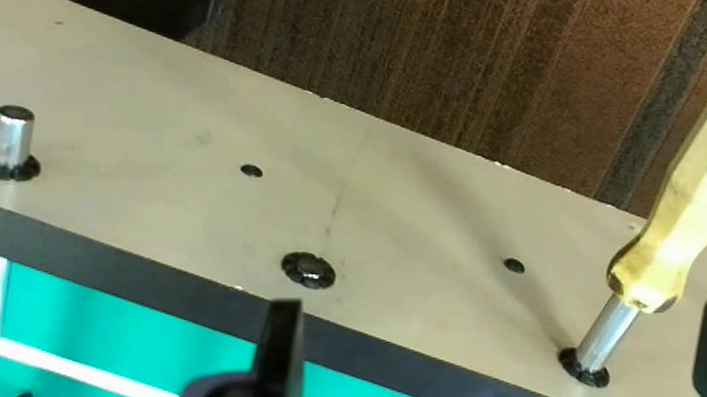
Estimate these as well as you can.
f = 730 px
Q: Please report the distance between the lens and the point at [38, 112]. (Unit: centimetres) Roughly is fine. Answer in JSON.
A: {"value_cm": 40}
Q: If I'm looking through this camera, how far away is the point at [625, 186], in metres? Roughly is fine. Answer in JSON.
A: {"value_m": 1.22}
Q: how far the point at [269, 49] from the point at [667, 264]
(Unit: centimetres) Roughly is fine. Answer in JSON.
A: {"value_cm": 93}
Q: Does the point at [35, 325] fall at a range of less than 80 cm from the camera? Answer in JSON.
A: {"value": true}
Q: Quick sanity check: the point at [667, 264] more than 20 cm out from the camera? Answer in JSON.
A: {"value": true}
